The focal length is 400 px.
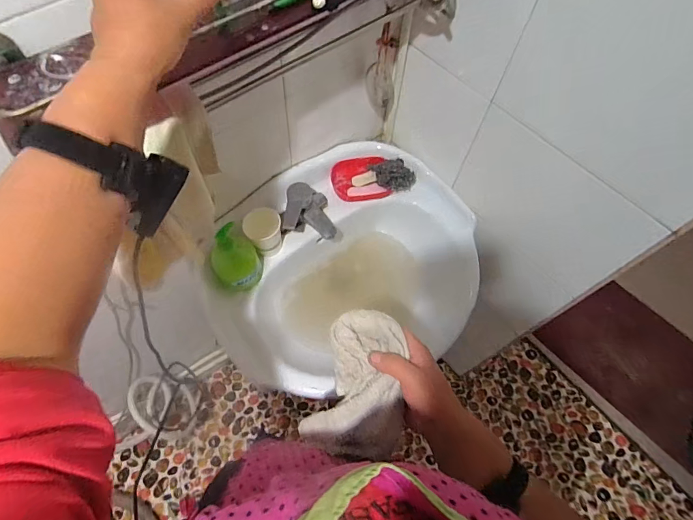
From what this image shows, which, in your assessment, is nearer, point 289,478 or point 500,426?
point 289,478

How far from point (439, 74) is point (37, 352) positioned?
29.74 inches

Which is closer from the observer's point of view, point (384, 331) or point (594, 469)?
point (384, 331)

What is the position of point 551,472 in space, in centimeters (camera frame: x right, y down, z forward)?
(65.1, 68.0, 132.6)

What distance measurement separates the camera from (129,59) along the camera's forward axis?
27.4cm

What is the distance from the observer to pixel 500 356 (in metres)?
1.533

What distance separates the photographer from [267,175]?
0.830 meters

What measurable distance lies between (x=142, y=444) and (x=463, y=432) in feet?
4.146

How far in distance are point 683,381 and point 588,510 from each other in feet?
1.967

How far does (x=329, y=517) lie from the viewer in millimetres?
216

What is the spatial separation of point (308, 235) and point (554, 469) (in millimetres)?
1146

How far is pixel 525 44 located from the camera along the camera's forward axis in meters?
0.610

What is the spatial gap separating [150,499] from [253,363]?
2.871 ft

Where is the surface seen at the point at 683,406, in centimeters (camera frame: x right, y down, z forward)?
(105.7, 46.2, 133.3)

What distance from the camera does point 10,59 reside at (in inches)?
15.03

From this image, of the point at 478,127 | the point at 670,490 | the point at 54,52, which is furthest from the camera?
the point at 670,490

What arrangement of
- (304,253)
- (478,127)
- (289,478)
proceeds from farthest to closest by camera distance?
(304,253), (478,127), (289,478)

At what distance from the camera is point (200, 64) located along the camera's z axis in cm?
40.2

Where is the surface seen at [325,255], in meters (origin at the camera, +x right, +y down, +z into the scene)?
(-0.053, -0.010, 0.946)

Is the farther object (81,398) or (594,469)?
(594,469)

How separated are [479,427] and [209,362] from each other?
1.172m

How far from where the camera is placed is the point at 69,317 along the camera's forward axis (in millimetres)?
254

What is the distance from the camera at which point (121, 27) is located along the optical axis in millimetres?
275
